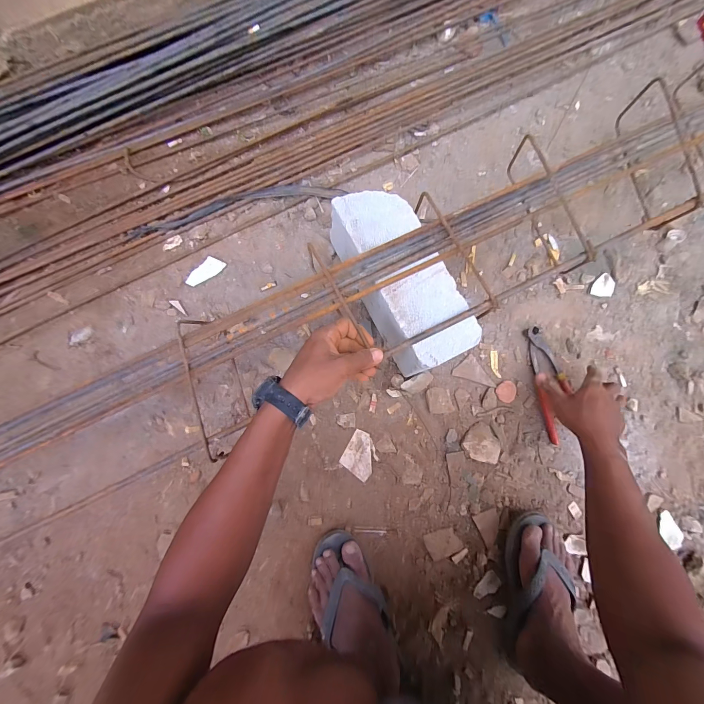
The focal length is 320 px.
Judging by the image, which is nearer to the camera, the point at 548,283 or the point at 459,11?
the point at 548,283

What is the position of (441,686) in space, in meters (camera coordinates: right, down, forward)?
(0.147, 0.552, 0.522)

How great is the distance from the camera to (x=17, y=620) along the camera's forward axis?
1.762 feet

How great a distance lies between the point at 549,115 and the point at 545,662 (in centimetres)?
101.0

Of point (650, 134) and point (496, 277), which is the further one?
point (496, 277)

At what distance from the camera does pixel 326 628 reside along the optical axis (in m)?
0.501

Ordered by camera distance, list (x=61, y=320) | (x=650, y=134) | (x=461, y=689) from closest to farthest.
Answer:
(x=650, y=134), (x=461, y=689), (x=61, y=320)

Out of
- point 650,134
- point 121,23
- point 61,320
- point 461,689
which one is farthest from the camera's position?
point 121,23

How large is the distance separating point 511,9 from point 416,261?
0.779 m

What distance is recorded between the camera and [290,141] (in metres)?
0.697

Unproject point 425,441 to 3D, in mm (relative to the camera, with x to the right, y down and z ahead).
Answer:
(139, 168, 596)

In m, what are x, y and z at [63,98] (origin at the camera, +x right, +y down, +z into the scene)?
(-0.588, -0.515, 0.644)

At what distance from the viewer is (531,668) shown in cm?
47.5

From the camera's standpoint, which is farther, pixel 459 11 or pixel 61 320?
pixel 459 11

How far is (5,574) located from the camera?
0.557 meters

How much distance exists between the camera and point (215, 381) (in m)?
0.614

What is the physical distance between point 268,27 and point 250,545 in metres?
0.963

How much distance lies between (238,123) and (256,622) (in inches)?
38.85

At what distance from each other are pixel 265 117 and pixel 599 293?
80.2 cm

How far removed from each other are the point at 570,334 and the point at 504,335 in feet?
0.411

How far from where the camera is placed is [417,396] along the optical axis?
0.617 metres

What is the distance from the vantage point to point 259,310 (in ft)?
1.412

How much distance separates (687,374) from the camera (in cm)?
58.9
